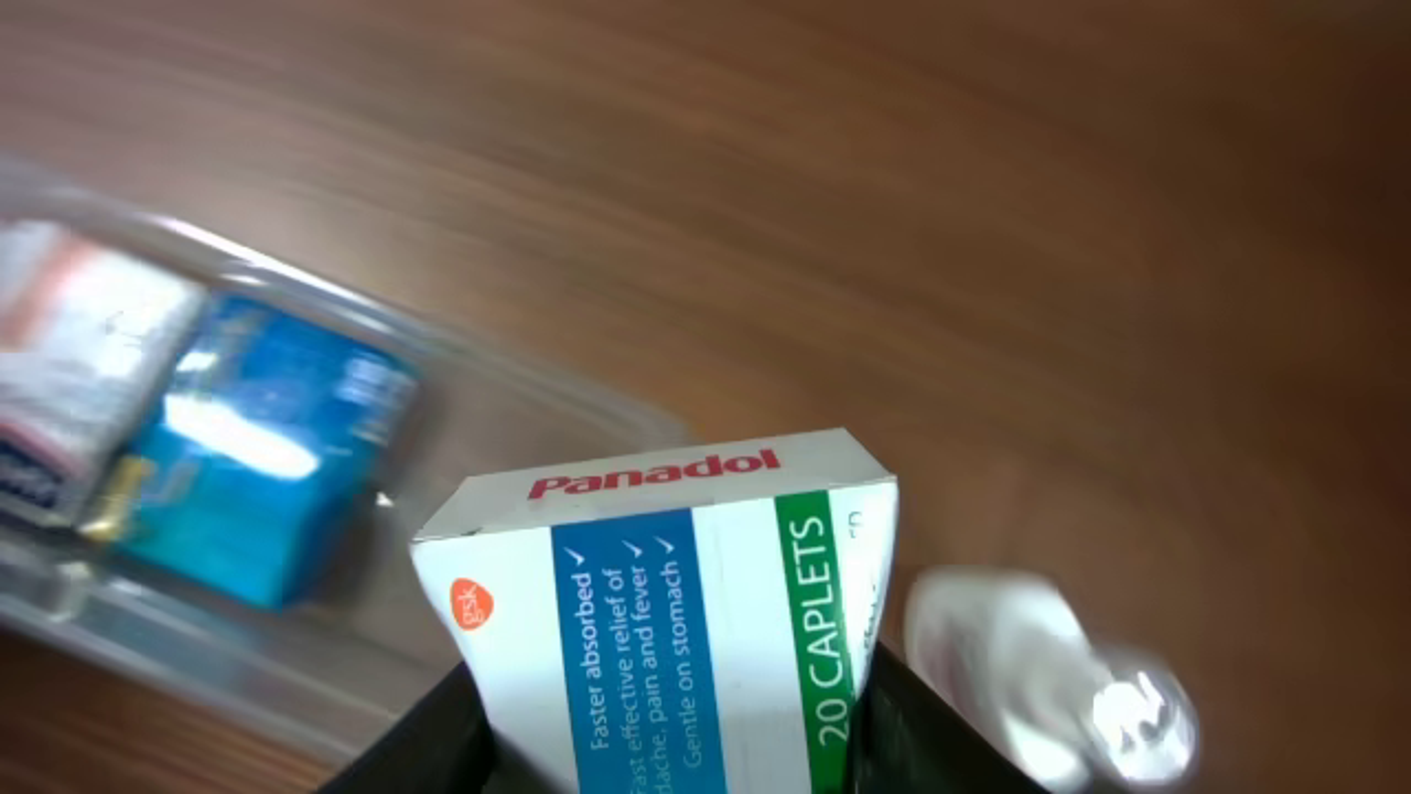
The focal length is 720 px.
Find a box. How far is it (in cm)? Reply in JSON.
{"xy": [653, 583], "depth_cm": 7.1}
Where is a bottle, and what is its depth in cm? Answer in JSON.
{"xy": [1081, 709], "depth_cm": 18.4}
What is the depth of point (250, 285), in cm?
33.7
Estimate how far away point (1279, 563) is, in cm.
32.5
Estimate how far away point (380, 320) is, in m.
0.34
